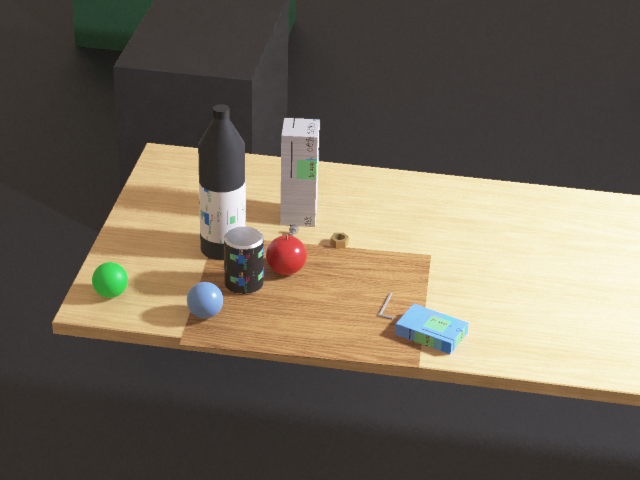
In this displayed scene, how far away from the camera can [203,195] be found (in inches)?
111.07

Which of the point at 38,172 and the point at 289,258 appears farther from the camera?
the point at 38,172

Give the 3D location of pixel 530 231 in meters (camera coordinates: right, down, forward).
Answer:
(0.424, -0.017, 3.000)

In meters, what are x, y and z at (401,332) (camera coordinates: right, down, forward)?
(0.147, 0.167, 2.691)

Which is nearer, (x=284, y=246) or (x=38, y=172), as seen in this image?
(x=284, y=246)

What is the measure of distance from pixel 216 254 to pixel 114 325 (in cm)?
27.6

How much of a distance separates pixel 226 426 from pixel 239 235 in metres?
1.217

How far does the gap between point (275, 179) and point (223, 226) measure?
0.330m

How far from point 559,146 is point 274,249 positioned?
2508 mm

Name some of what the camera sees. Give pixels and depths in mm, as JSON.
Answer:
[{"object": "box", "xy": [431, 328], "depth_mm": 2678}, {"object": "ball", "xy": [110, 279], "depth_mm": 2733}]

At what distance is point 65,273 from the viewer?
442.3 centimetres

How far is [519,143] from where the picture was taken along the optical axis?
16.850ft

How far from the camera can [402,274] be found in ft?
9.387

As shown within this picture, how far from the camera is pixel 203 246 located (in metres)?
2.889

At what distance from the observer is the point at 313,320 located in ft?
8.962

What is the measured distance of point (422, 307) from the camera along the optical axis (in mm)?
2730

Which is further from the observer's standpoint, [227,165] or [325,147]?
[325,147]

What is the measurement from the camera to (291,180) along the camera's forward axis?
293.5 centimetres
